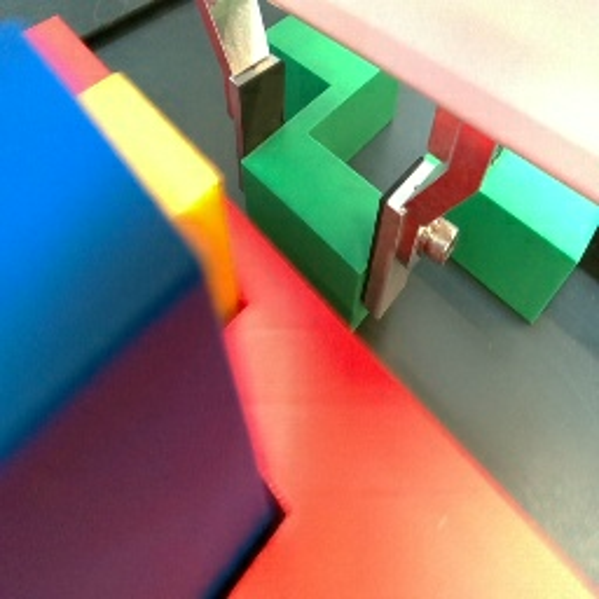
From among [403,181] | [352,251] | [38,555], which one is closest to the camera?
[38,555]

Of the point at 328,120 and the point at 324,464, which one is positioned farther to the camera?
the point at 328,120

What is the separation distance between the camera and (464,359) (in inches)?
5.48

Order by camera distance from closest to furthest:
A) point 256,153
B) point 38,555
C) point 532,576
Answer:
1. point 38,555
2. point 532,576
3. point 256,153

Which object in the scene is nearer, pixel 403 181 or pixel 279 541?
pixel 279 541

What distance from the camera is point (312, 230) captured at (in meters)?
0.141

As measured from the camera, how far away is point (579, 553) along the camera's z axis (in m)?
0.111

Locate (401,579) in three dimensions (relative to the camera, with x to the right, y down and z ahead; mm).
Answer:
(18, 35, 62)

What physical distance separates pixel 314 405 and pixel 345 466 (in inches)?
0.43

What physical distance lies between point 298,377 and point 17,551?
0.197ft

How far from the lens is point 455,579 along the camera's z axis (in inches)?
2.42

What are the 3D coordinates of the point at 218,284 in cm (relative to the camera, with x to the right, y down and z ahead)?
(-1.5, -0.3, 7.7)

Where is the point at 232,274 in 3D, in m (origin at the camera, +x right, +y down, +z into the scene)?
(-0.013, -0.004, 0.080)

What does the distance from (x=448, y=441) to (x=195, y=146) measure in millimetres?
169

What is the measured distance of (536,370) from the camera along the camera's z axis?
137 millimetres

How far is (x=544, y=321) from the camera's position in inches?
5.76

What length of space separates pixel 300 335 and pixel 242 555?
0.035 meters

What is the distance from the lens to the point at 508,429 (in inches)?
5.02

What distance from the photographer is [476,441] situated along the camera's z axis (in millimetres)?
126

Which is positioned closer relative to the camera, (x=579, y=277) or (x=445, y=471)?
(x=445, y=471)

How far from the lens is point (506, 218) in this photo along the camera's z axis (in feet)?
0.479

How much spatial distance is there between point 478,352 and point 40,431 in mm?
149

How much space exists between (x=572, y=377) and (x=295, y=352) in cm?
11.8
